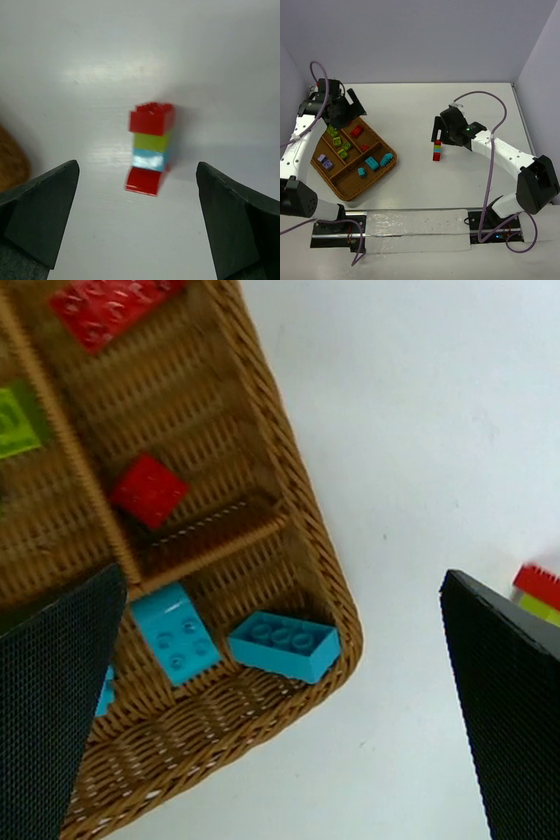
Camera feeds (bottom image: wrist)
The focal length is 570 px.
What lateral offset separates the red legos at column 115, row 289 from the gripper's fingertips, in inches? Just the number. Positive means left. +3.6
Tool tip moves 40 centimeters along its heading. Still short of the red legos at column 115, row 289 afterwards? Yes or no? No.
